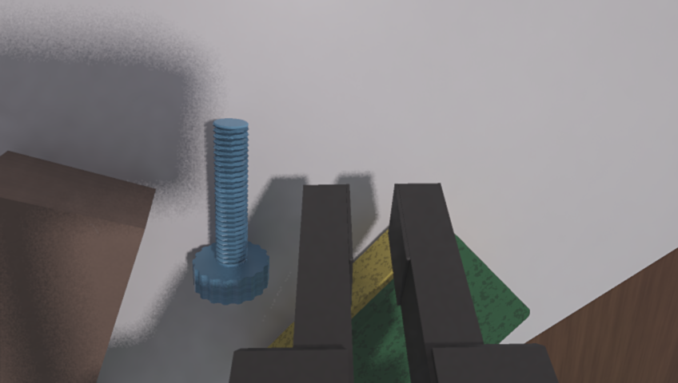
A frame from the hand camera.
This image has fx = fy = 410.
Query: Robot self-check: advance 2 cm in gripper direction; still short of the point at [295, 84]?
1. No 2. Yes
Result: 2
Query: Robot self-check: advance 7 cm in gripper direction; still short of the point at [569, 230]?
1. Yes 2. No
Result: 2
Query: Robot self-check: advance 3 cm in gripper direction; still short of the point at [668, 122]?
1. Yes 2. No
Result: 1
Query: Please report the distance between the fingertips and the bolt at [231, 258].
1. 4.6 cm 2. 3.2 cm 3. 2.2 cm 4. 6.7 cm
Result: 1
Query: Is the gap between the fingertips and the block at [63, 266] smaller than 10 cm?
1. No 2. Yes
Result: 2
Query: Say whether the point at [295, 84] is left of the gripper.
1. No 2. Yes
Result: 2
